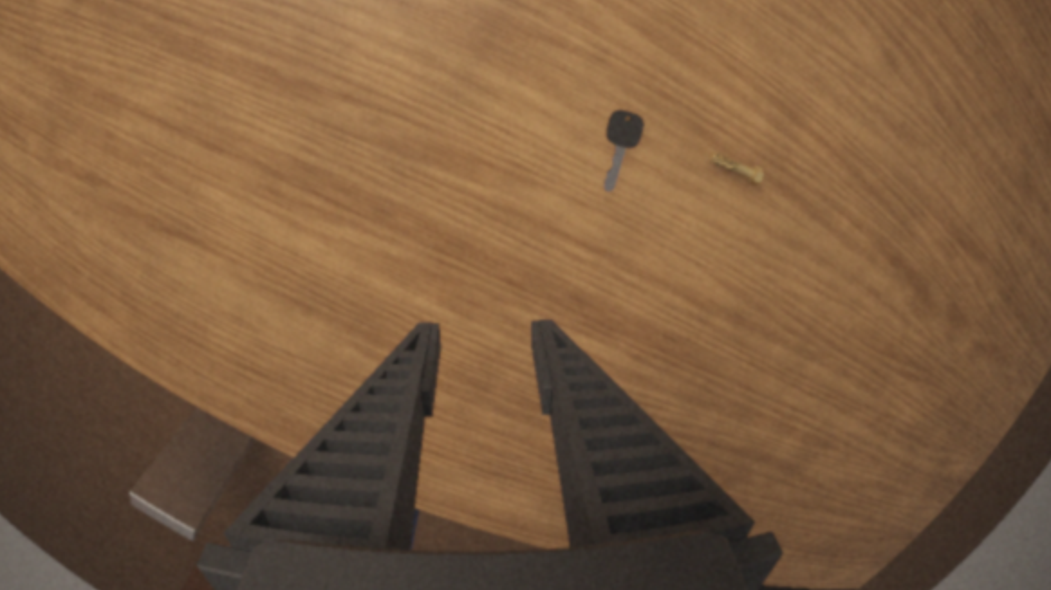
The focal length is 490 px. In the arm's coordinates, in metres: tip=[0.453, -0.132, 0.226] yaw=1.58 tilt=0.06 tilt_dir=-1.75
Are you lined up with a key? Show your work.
Key: at (622, 139)
Going straight down, the gripper lands at: (499, 182)
Error right in the picture ~ 0.086 m
Error up in the picture ~ 0.031 m
Picture right, in the arm's axes = (cos(yaw), sin(yaw)) = (cos(1.58), sin(1.58)) = (-0.009, 1.000)
Picture up, in the arm's axes = (-sin(yaw), cos(yaw)) = (-1.000, -0.009)
Move = error right * picture right + error up * picture up = 0.086 * (-0.009, 1.000) + 0.031 * (-1.000, -0.009) = (-0.032, 0.086) m
Goal = tip + move = (0.453, -0.132) + (-0.032, 0.086) = (0.421, -0.046) m
Length of the move = sqrt((-0.032)**2 + 0.086**2) = 0.092 m
Lined up (within 0.02 m)? 0.092 >= 0.02, so no
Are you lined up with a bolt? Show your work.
Bolt: at (739, 168)
Going straight down, the gripper lands at: (499, 182)
Error right in the picture ~ 0.176 m
Error up in the picture ~ 0.014 m
Picture right, in the arm's axes = (cos(yaw), sin(yaw)) = (cos(1.58), sin(1.58)) = (-0.009, 1.000)
Picture up, in the arm's axes = (-sin(yaw), cos(yaw)) = (-1.000, -0.009)
Move = error right * picture right + error up * picture up = 0.176 * (-0.009, 1.000) + 0.014 * (-1.000, -0.009) = (-0.016, 0.176) m
Goal = tip + move = (0.453, -0.132) + (-0.016, 0.176) = (0.437, 0.044) m
Length of the move = sqrt((-0.016)**2 + 0.176**2) = 0.177 m
Lined up (within 0.02 m)? 0.177 >= 0.02, so no
